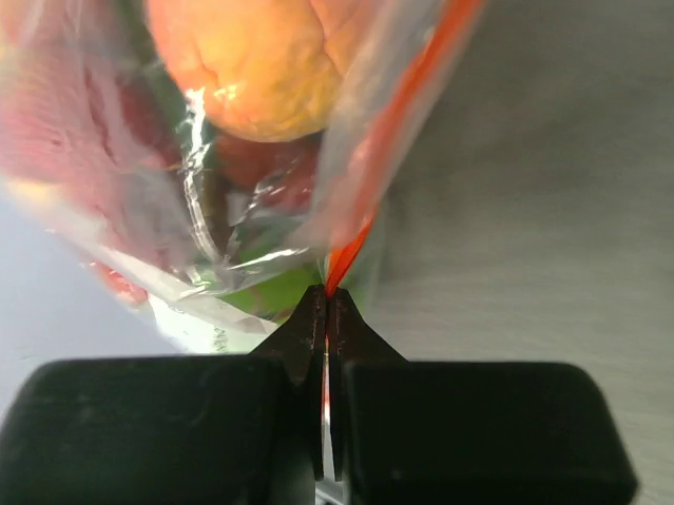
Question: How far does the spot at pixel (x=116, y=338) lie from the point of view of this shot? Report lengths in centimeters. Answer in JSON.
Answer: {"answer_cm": 56.5}

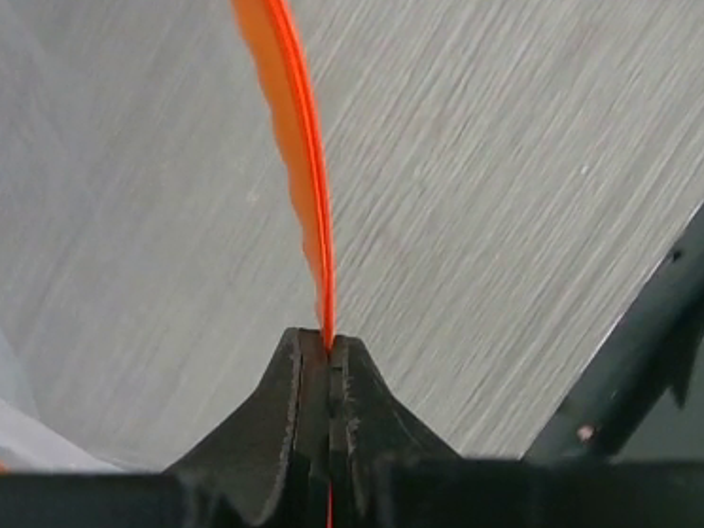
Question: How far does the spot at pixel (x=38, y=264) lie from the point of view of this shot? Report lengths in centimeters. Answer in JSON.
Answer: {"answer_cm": 30.2}

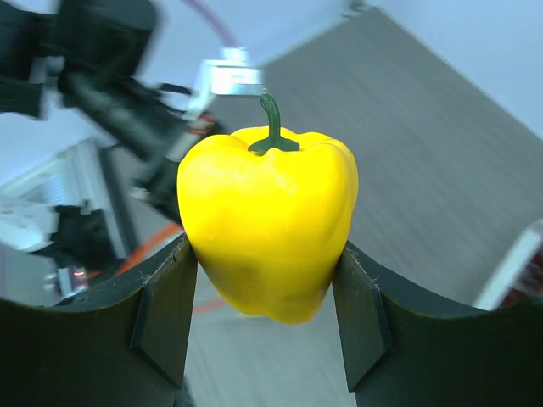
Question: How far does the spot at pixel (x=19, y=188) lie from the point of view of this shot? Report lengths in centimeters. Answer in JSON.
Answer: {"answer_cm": 75.6}

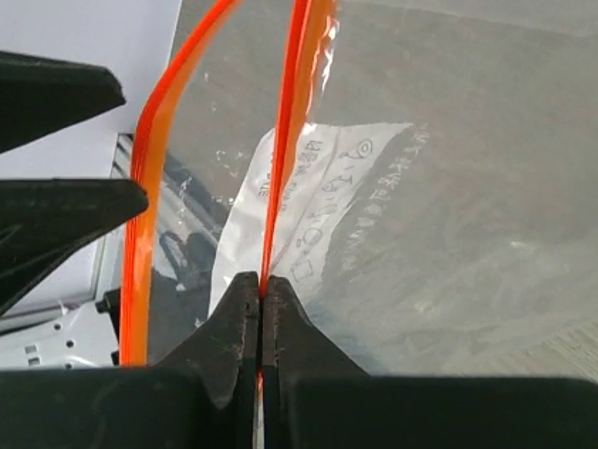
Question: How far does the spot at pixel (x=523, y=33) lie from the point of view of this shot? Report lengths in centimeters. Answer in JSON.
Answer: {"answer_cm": 34.2}

